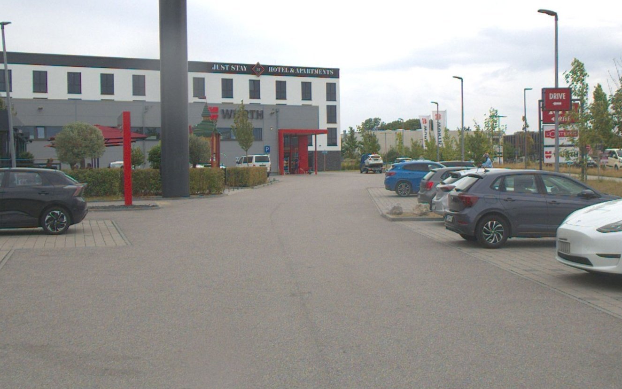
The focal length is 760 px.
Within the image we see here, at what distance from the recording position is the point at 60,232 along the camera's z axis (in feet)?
58.3

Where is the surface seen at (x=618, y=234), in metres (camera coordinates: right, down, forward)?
(3.85, 0.48, 9.49)

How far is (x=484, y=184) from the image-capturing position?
14735 mm

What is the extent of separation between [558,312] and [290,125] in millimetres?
69038

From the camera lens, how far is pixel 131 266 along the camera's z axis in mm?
11935

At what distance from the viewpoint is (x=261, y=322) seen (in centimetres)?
764

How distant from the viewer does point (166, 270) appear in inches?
461

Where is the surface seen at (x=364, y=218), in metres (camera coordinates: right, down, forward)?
(1.60, 0.66, 22.66)

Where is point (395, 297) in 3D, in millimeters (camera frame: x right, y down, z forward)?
(1006, 1157, 9058)

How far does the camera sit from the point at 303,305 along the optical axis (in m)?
8.56

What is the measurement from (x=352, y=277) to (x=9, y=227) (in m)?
10.1

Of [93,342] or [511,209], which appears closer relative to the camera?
[93,342]

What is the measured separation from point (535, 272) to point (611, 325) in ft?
12.5

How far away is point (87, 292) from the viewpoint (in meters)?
9.51

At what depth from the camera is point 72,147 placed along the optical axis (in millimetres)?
32970

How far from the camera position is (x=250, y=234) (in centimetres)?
1760

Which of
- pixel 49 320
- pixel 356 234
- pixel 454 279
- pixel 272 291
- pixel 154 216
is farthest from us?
pixel 154 216

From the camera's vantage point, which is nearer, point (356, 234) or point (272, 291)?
point (272, 291)

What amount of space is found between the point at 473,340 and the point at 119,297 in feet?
14.6

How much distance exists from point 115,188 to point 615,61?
2064 cm

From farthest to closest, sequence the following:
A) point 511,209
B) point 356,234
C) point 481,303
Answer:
point 356,234 → point 511,209 → point 481,303

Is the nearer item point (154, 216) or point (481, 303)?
point (481, 303)

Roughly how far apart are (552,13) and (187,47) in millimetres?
16583
